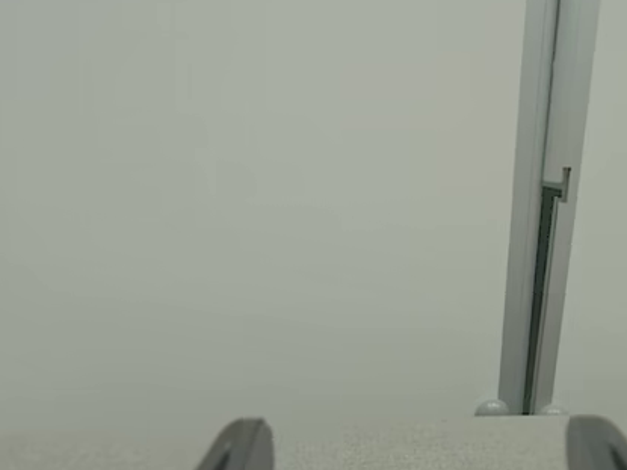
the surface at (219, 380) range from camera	81.5 centimetres
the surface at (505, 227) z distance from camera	76.3 centimetres
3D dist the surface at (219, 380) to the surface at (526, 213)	37.1 centimetres
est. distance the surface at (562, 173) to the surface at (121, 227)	44.3 centimetres
